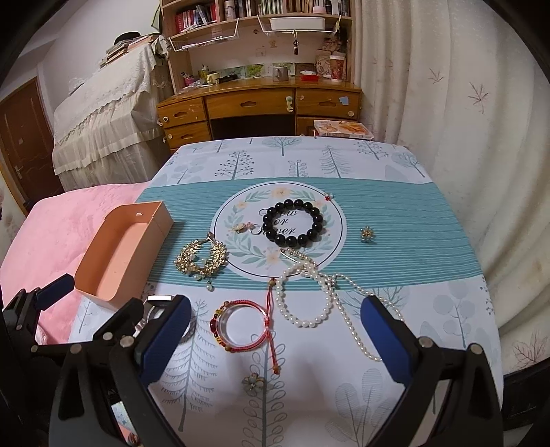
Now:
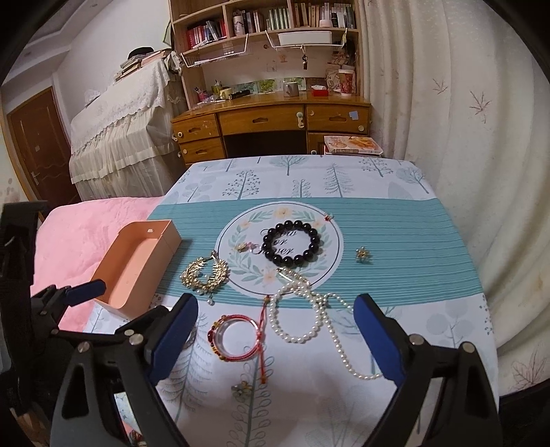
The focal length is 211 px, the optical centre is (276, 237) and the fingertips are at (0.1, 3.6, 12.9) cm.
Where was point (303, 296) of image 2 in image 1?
[310, 277]
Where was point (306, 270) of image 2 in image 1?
[310, 250]
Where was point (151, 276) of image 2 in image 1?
[142, 263]
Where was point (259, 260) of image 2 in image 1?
[260, 241]
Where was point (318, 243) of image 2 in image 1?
[321, 223]
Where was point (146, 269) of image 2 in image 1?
[137, 256]
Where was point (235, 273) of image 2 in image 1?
[235, 256]
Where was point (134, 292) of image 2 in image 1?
[124, 282]
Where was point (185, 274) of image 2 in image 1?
[180, 259]
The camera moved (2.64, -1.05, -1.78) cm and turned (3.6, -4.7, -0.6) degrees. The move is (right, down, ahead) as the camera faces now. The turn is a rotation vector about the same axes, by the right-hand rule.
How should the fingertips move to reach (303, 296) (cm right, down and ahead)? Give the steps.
Match in image 1: (310, 277)
Lens distortion: small
Without the rotation = (310, 277) rotated by (-3.6, 4.7, 0.6) degrees = (328, 292)
Shift in x = 328 - 303 = 25 px
Pixels from centre = 328 - 276 = 52 px
Depth = (focal length × move right - pixels from centre × move ahead) / shift = (211 × 2.64 - 52 × (-1.78)) / 25 = (557.04 - (-92.56)) / 25 = 649.6 / 25 = 26.0 cm
Right of the camera ≈ 3.4 cm
Down from the camera ≈ 7.5 cm
Offset = (right, down, depth) - fingertips = (3.4, 7.5, 26.0) - (0.1, 3.6, 12.9) = (3.3, 3.9, 13.1) cm
Would closing now pinch that exact spot? no
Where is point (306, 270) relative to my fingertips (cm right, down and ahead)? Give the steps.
Match in image 1: (310, 250)
Lens distortion: small
Without the rotation = (310, 250) rotated by (-3.6, 4.7, 0.6) degrees = (328, 264)
Shift in x = 328 - 306 = 22 px
Pixels from centre = 328 - 276 = 52 px
Depth = (focal length × move right - pixels from centre × move ahead) / shift = (211 × 2.64 - 52 × (-1.78)) / 22 = (557.04 - (-92.56)) / 22 = 649.6 / 22 = 29.5 cm
Right of the camera = (x - centre x) × depth / focal length = (306 - 276) × 29.5 / 211 = 4.2 cm
Down from the camera = (y - centre y) × depth / focal length = (270 - 237) × 29.5 / 211 = 4.6 cm
Offset = (right, down, depth) - fingertips = (4.2, 4.6, 29.5) - (0.1, 3.6, 12.9) = (4.1, 1.0, 16.6) cm
Would closing now pinch that exact spot? no
